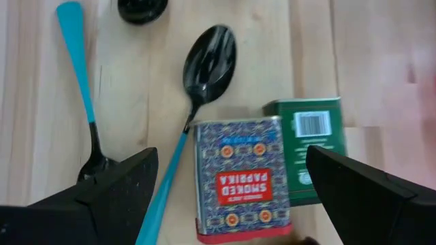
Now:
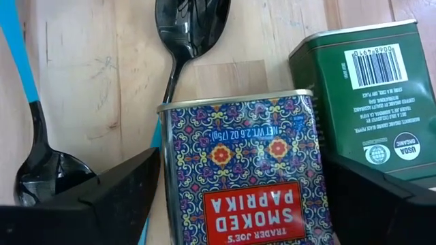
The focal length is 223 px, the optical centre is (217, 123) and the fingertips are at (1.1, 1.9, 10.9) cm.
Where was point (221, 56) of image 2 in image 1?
[222, 102]
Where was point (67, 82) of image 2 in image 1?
[112, 109]
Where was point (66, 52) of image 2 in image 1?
[113, 88]
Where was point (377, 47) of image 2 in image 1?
[315, 112]
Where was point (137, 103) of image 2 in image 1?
[159, 128]
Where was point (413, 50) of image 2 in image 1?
[336, 116]
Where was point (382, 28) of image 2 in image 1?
[320, 101]
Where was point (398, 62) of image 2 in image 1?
[326, 122]
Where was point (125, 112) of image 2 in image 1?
[150, 133]
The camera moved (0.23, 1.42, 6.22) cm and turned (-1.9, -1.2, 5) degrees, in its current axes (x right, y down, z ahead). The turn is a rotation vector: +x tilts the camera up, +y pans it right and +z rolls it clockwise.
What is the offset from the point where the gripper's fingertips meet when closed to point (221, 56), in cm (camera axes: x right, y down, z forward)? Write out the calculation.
Same point in image 1: (222, 102)
Lens distortion: small
Without the rotation = (222, 102) rotated by (1.9, 1.2, -5) degrees = (225, 94)
Parallax in y = 94 - 56 = 38 px
Pixels from centre = 94 - 123 = -29 px
Depth = (focal length * move down - pixels from centre * move ahead) / parallax = (223 * 1.42 - (-29) * 6.22) / 38 = (316.66 - (-180.38)) / 38 = 497.04 / 38 = 13.1 cm
Right of the camera = (x - centre x) * depth / focal length = (221 - 217) * 13.1 / 223 = 0.2 cm
Down from the camera = (y - centre y) * depth / focal length = (56 - 123) * 13.1 / 223 = -3.9 cm
From the fingertips = (right, down, depth) - fingertips = (0.2, -3.9, 13.1) - (1.1, 1.9, 10.9) = (-0.9, -5.8, 2.2) cm
If I closed now, would that point be between the fingertips? no
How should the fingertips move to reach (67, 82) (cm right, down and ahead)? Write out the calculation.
Same point in image 1: (112, 109)
Lens distortion: small
Without the rotation = (112, 109) rotated by (1.9, 1.2, -5) degrees = (116, 111)
Parallax in x = 116 - 67 = 49 px
Pixels from centre = 116 - 217 = -101 px
Depth = (focal length * move right - pixels from centre * move ahead) / parallax = (223 * 0.23 - (-101) * 6.22) / 49 = (51.29 - (-628.22)) / 49 = 679.51 / 49 = 13.9 cm
Right of the camera ≈ -9.5 cm
Down from the camera ≈ -2.6 cm
From the fingertips = (right, down, depth) - fingertips = (-9.5, -2.6, 13.9) - (1.1, 1.9, 10.9) = (-10.6, -4.5, 3.0) cm
If I closed now, would that point be between the fingertips? no
